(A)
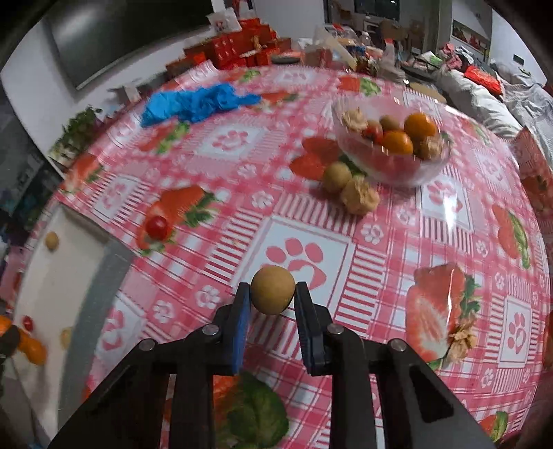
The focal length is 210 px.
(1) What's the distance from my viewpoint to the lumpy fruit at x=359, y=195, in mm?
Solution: ~145 mm
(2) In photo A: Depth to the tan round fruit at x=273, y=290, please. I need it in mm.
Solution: ~105 mm
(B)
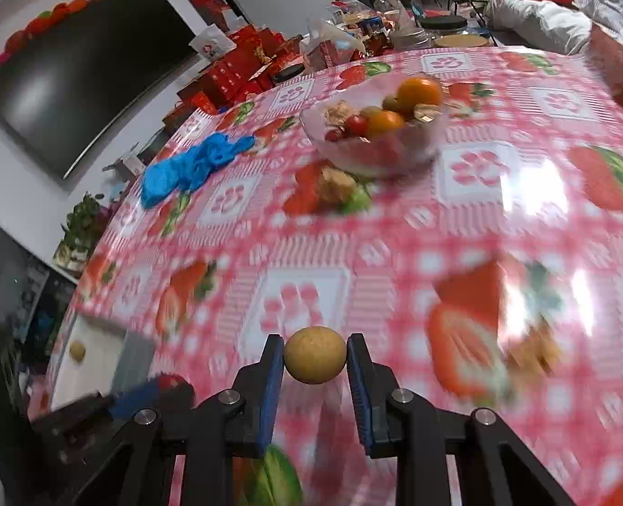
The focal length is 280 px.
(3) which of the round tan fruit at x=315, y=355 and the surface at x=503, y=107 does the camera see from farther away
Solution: the surface at x=503, y=107
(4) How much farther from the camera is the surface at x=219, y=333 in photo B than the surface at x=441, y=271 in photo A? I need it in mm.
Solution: 71 mm
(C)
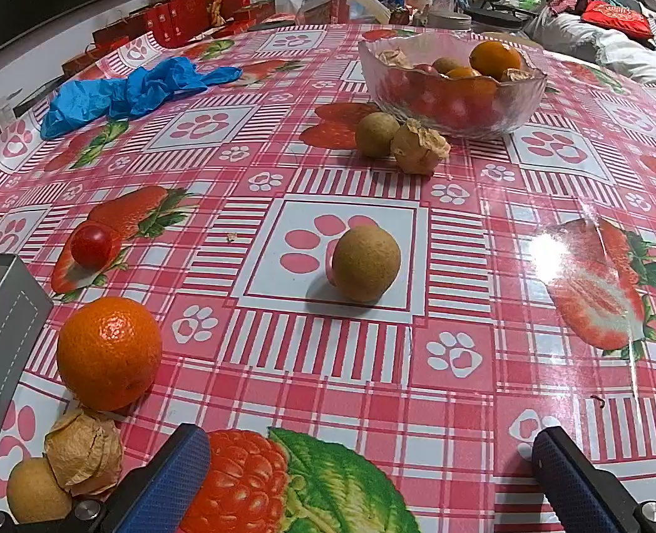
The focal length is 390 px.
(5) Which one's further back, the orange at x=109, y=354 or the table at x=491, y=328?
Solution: the table
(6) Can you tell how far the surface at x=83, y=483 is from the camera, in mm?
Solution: ~87 mm
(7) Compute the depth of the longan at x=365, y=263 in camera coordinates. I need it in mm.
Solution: ~132 mm
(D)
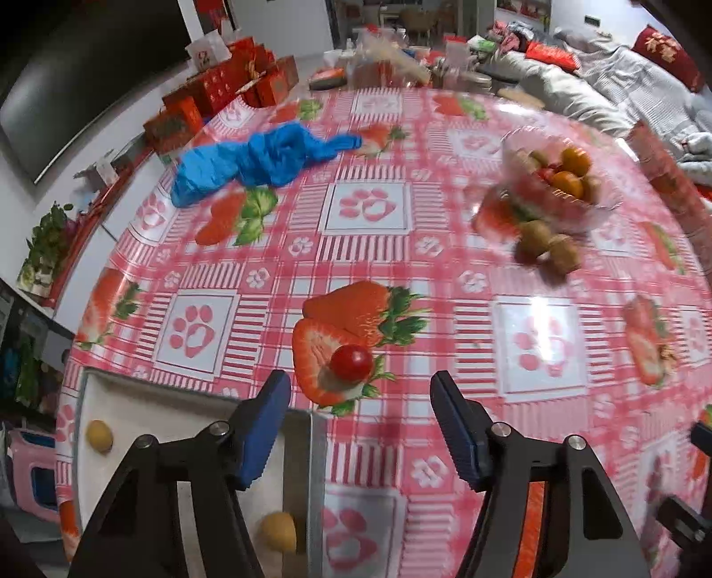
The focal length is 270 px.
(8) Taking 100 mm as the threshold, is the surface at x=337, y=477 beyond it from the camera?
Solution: yes
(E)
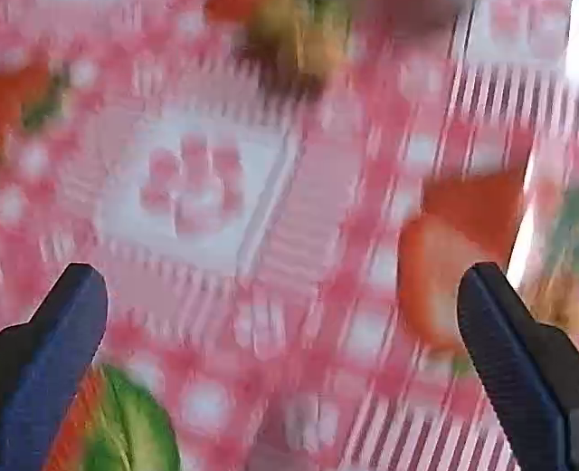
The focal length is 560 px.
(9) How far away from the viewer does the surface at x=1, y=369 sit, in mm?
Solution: ~80 mm
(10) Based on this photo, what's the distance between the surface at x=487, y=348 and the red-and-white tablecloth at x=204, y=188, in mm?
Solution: ~152 mm
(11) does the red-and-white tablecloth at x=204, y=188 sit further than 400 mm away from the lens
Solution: no
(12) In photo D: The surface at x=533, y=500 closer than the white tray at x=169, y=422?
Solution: yes
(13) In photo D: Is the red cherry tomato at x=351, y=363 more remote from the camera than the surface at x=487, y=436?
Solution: yes
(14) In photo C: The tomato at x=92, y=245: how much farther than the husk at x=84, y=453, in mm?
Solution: ~78 mm
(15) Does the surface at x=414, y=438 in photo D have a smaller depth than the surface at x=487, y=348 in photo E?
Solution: no
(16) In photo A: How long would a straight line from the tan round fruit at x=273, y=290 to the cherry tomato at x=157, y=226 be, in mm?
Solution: ~125 mm
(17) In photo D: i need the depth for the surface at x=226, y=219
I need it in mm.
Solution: ~239 mm
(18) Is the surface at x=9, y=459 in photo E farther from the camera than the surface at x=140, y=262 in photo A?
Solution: no
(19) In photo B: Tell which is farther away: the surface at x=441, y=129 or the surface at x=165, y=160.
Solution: the surface at x=165, y=160
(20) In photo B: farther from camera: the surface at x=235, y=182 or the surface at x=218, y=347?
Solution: the surface at x=235, y=182
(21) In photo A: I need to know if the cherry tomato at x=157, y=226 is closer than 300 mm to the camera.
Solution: yes
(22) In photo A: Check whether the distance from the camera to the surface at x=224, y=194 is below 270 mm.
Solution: yes
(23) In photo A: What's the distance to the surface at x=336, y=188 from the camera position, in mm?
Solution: ~164 mm
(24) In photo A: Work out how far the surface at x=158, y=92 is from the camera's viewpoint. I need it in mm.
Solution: ~304 mm
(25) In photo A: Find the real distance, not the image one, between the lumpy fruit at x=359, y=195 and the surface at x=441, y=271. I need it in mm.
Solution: ~95 mm
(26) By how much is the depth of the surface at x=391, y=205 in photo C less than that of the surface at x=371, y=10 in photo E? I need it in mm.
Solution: 65 mm
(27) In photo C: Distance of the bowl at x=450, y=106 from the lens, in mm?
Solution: ~210 mm
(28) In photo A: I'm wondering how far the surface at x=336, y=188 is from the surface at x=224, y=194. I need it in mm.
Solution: ~102 mm
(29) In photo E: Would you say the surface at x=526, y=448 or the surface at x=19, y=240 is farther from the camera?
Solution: the surface at x=19, y=240
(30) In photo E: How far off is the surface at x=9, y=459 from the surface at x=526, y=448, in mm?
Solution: ~79 mm
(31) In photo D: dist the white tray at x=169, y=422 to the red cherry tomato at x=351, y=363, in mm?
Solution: ~138 mm
